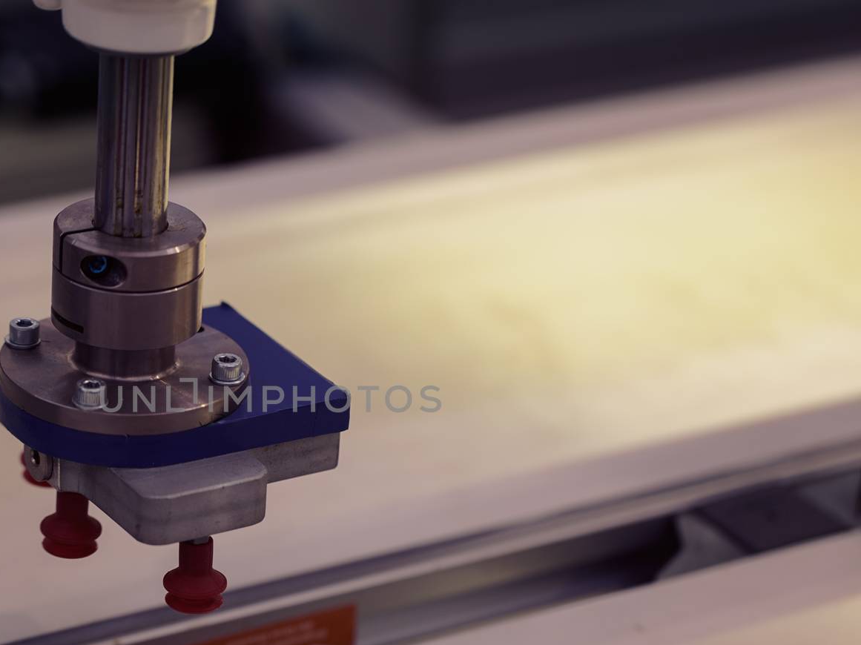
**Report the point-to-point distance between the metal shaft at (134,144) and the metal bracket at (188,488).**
Best guess: 8.4 cm.

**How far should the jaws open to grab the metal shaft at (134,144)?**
Approximately 1.7 cm.

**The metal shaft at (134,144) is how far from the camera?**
55.8 cm, roughly.

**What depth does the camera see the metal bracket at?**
The depth is 56.6 cm.

